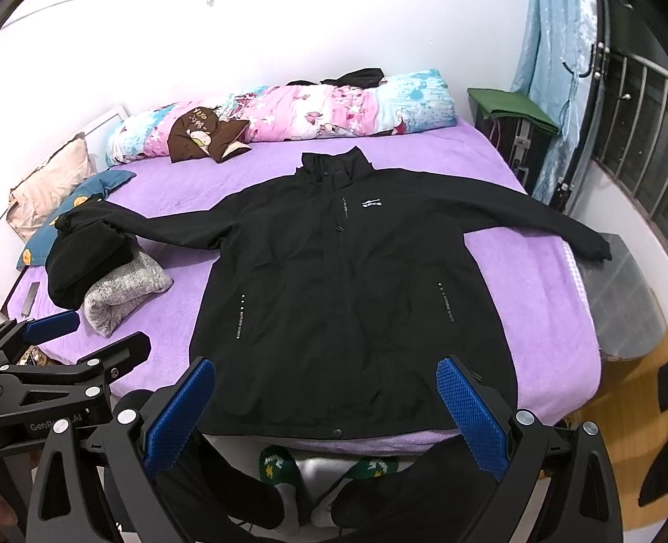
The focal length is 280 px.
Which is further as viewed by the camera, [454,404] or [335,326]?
[335,326]

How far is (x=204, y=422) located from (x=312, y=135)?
3.553 ft

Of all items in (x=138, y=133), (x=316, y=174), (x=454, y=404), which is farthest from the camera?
(x=138, y=133)

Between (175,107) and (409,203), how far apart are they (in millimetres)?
1450

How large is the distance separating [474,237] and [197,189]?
0.929 meters

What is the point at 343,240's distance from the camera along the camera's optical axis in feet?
2.049

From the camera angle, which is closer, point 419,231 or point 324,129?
point 419,231

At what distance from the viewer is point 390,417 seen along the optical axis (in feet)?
1.265

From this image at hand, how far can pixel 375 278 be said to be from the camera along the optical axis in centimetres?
54.3

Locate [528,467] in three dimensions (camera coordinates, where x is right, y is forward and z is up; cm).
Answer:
(5.3, 4.5, -5.1)

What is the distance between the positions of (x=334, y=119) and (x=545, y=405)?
3.841 feet

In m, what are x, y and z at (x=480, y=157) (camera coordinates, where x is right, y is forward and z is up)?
(0.522, 0.822, 0.409)

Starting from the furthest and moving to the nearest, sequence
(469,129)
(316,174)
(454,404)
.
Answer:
(469,129), (316,174), (454,404)

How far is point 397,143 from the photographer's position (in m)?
0.989

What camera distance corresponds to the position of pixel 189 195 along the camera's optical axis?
2.917 ft

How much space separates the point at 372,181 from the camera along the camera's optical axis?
0.780 m

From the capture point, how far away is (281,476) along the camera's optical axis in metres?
0.618

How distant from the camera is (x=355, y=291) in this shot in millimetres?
523

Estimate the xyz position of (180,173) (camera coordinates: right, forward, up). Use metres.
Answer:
(-0.669, 1.026, 0.439)

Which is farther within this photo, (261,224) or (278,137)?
(278,137)

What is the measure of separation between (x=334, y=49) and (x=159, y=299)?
4.645 ft

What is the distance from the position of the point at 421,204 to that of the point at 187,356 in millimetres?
638

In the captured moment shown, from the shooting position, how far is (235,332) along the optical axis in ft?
1.642
